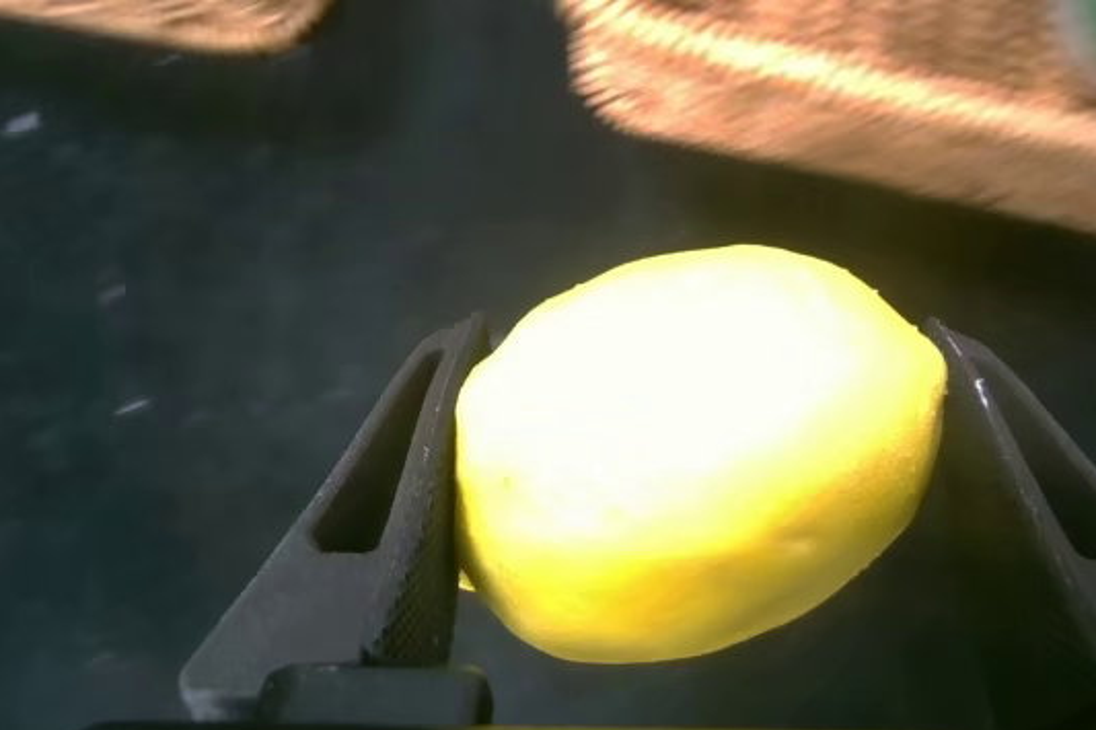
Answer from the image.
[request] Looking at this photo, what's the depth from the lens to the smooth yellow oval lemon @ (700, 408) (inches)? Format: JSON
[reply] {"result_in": 3.5}
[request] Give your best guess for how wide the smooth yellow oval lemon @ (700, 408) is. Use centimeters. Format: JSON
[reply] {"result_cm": 7.3}
